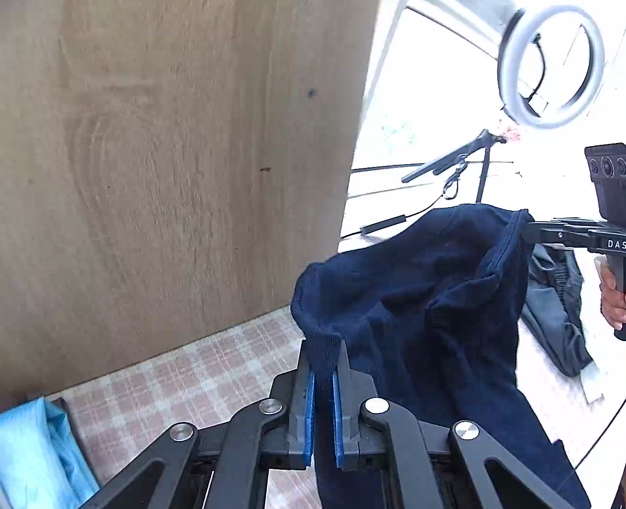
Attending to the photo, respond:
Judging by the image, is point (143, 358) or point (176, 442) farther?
point (143, 358)

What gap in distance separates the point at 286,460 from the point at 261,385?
22.3 cm

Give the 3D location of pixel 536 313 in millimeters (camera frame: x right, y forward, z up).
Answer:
(306, 303, -76)

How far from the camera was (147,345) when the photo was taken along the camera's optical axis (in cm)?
24.1

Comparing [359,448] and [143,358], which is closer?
[359,448]

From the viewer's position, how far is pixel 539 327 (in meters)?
0.30

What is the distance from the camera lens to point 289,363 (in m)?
0.28

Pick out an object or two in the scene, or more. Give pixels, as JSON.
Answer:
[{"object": "ring light", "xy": [551, 63]}, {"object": "pink checked cloth", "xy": [216, 382]}, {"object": "tall wooden panel", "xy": [150, 141]}, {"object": "navy blue garment", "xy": [428, 325]}, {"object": "grey garment", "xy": [555, 311]}]

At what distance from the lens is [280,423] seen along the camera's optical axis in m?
0.07

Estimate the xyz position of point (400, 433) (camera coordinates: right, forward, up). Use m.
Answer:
(0.020, 0.056, -0.042)

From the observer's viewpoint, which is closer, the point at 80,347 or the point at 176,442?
the point at 176,442

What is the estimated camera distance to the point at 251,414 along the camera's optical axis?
0.07 metres

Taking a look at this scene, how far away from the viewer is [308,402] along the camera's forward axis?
0.245 ft

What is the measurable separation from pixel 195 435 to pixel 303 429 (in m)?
0.03

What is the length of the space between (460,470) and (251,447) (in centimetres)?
4.8

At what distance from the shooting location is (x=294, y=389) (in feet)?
0.26

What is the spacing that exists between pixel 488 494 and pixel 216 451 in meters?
0.06

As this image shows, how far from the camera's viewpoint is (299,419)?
0.07 meters
